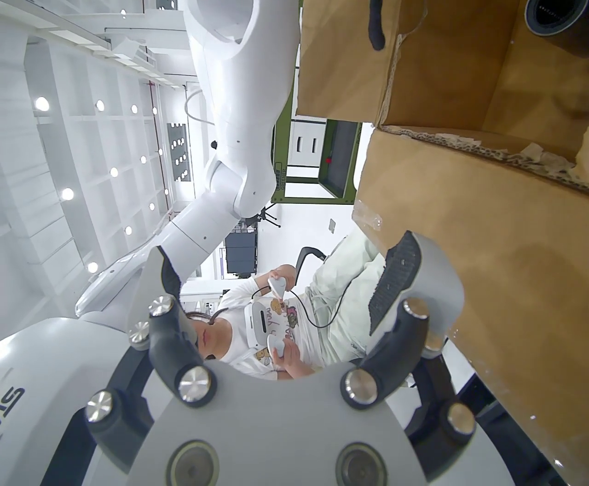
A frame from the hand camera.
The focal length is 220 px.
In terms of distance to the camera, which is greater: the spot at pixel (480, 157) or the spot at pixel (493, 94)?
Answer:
spot at pixel (493, 94)
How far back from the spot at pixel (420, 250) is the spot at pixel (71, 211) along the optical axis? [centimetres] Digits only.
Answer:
387.2
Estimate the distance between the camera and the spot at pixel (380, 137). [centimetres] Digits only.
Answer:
24.0
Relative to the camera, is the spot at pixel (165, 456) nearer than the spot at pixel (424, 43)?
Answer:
Yes.
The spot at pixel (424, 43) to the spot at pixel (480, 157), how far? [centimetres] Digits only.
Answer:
16.4
